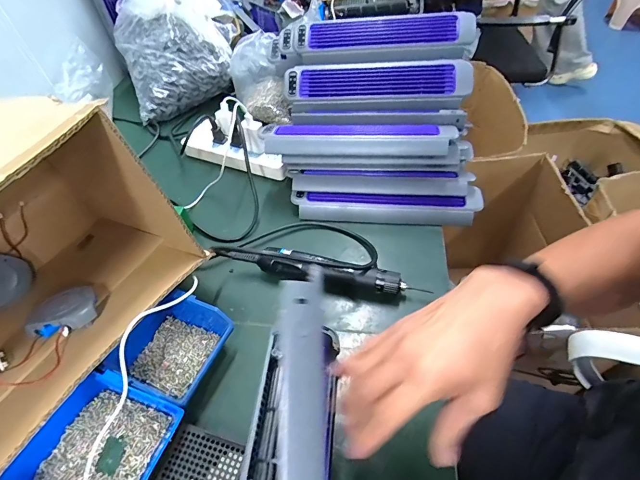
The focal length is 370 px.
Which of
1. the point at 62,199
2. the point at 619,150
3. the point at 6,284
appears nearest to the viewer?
the point at 6,284

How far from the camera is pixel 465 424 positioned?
0.283m

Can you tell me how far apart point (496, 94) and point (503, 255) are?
1.945 ft

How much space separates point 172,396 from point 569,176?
1.730m

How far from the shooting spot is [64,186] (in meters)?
0.575

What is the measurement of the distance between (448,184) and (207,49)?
597 mm

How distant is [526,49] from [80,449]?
1.858 metres

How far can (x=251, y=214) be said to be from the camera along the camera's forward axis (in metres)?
0.616

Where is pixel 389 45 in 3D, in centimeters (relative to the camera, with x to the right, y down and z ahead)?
(11.8, -32.8, 61.8)

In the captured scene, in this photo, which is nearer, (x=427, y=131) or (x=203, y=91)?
(x=427, y=131)

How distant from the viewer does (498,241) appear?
4.075 ft

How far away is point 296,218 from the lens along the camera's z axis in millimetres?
609

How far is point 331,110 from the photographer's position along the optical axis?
24.14 inches

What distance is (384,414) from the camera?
0.276 meters

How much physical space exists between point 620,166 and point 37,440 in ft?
6.749

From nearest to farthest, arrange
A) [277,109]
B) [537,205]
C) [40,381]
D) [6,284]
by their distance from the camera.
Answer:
[40,381] < [6,284] < [277,109] < [537,205]

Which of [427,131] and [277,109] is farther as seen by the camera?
[277,109]

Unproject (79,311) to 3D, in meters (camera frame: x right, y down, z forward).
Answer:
(-0.285, 0.085, 0.432)

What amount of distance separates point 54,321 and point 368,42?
61.6 cm

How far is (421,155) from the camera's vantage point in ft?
1.800

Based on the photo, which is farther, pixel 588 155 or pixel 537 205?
pixel 588 155

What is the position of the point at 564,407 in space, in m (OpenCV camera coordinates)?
(0.352, 0.241, 0.527)

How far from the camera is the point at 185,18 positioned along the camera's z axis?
0.830m
